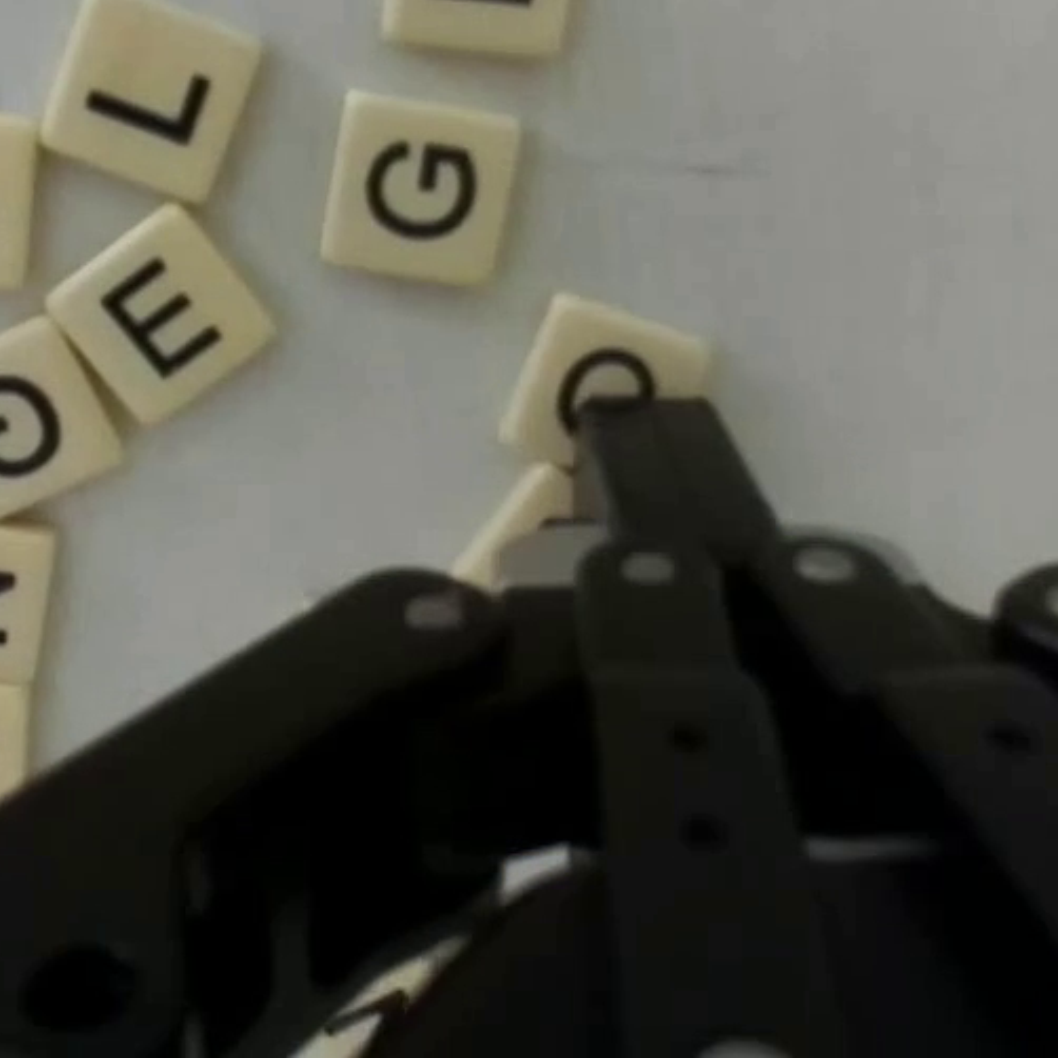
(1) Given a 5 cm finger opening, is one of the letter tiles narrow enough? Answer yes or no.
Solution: Yes
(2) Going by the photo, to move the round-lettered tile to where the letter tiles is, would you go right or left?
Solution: Left
